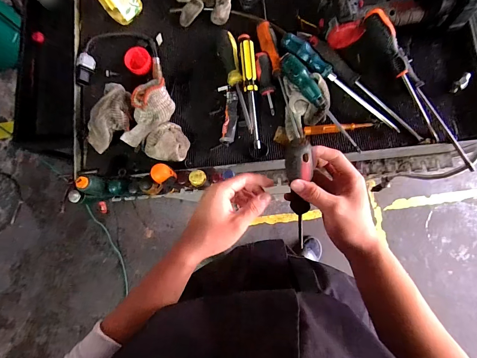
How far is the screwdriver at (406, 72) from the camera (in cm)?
43.2
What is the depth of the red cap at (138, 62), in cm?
51.3
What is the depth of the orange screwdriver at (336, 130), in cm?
46.0
